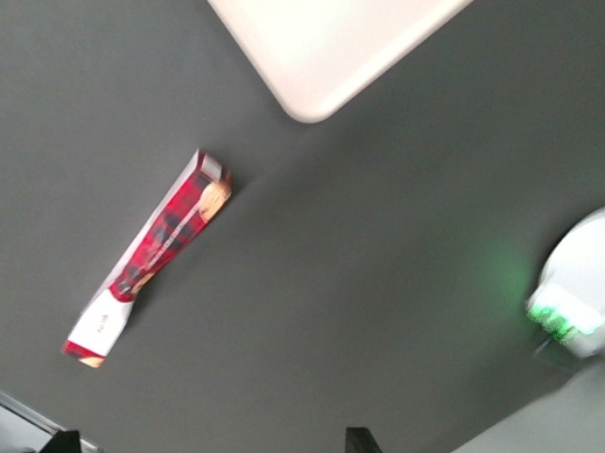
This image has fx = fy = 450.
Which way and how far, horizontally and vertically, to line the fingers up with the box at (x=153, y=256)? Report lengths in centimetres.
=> 7.8 cm to the left, 3.1 cm up
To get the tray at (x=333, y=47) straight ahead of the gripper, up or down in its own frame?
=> Up
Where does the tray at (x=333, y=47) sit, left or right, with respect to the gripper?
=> Right
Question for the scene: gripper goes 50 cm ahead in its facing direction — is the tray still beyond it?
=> No
